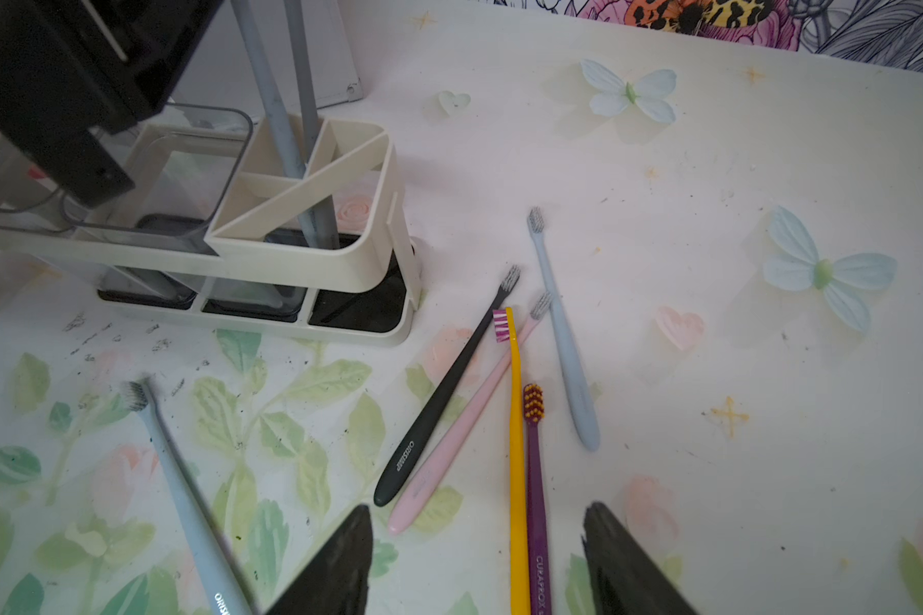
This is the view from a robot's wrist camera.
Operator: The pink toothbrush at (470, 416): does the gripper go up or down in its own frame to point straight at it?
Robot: down
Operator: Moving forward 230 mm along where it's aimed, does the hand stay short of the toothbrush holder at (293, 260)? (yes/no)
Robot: No.
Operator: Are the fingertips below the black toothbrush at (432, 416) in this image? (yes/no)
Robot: Yes.
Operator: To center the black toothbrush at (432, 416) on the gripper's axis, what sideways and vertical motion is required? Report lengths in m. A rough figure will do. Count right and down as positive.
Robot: [-0.03, 0.07]
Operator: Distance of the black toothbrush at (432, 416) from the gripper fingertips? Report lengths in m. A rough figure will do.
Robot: 0.14
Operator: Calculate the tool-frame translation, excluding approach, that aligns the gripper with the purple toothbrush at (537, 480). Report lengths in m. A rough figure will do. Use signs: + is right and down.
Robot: [0.04, 0.10]
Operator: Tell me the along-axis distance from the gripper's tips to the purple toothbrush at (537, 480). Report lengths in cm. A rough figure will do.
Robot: 9
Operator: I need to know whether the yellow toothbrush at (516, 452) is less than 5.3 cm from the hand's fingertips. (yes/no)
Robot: No.
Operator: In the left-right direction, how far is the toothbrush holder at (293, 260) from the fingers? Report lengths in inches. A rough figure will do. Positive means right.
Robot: -3
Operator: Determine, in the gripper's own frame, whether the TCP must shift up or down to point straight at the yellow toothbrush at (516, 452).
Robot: down
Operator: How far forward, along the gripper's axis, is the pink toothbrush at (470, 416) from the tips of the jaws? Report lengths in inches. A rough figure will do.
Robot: 5
